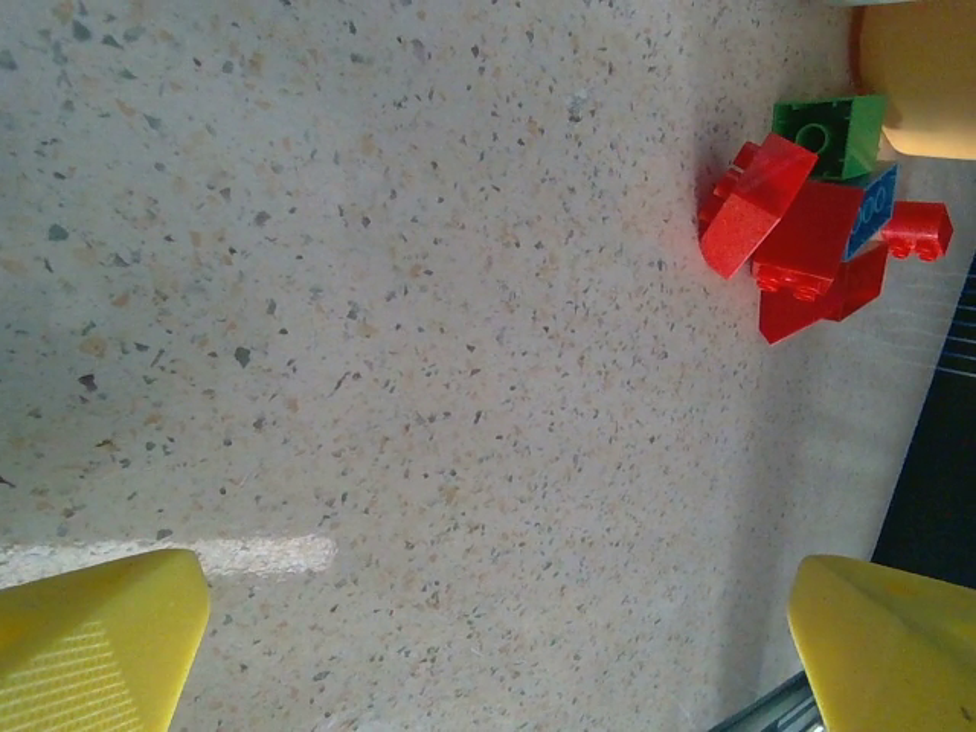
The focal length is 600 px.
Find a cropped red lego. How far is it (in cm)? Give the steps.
Pixel: (754, 194)
Edge pixels: (720, 183), (778, 222)
Size in the image = sqrt((778 - 720)**2 + (222 - 183)**2) = 70 px
Physical size ~ 2.5 cm
Depth = focal length * physical size / size in the image = 600 * 2.5 / 70 = 21.4 cm
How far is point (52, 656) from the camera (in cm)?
6.3
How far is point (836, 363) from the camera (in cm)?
39.5
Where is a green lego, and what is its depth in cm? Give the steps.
Pixel: (839, 128)
Edge pixels: (828, 100), (834, 180)
Size in the image = sqrt((834 - 828)**2 + (180 - 100)**2) = 80 px
Physical size ~ 3.2 cm
Depth = focal length * physical size / size in the image = 600 * 3.2 / 80 = 24.0 cm
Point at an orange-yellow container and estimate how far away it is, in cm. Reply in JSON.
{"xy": [912, 57], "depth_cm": 26.7}
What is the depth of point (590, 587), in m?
0.24
